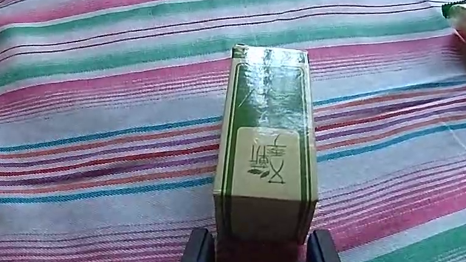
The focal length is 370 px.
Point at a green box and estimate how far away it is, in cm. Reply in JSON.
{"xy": [266, 184], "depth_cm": 10.0}
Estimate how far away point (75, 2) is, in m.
0.221
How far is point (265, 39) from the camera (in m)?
0.197
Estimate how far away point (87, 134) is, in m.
0.151
